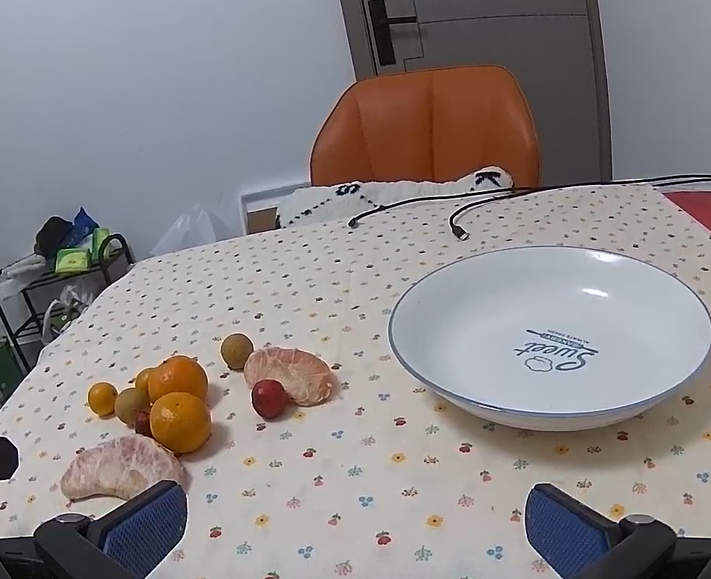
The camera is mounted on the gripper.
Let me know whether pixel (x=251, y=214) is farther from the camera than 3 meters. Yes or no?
no

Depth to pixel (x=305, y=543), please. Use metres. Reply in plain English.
0.233 meters.

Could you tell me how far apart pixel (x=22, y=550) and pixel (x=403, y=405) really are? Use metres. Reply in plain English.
Just about 0.263 meters.

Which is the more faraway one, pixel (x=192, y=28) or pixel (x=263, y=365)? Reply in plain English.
I'd go with pixel (x=192, y=28).

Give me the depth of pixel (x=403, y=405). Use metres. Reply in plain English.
It's about 0.318 meters away.

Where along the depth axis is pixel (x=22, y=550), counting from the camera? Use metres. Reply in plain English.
Looks like 0.072 meters.

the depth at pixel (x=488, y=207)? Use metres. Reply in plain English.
Roughly 0.632 meters.

